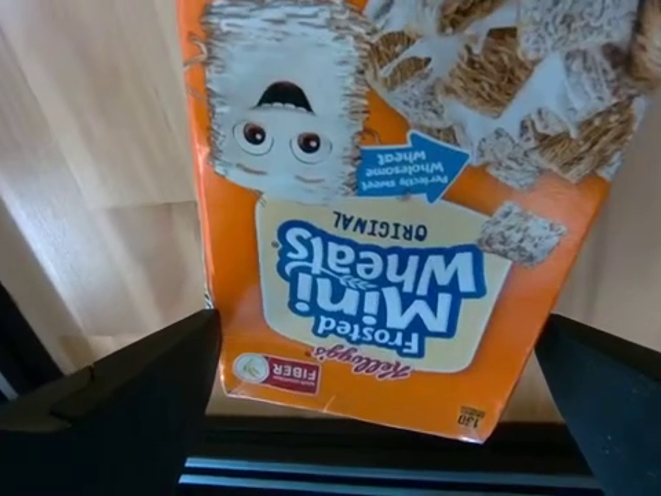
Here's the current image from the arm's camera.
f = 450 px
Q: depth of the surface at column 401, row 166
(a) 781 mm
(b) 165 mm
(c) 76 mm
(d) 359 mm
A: (c)
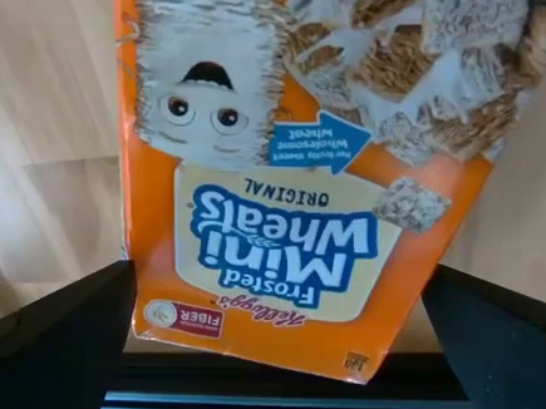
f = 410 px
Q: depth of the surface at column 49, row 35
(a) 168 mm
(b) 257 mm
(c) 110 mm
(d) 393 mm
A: (c)
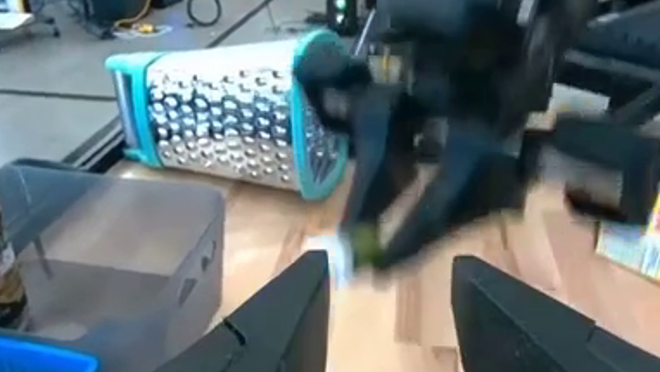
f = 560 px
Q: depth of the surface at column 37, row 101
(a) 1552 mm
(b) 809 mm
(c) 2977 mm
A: (c)
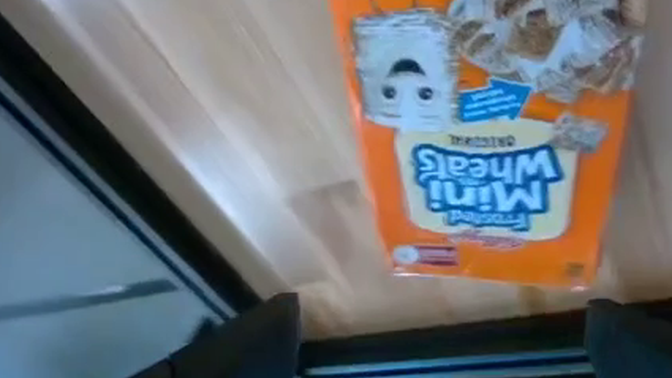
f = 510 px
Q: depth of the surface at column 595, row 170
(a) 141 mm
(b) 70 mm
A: (a)
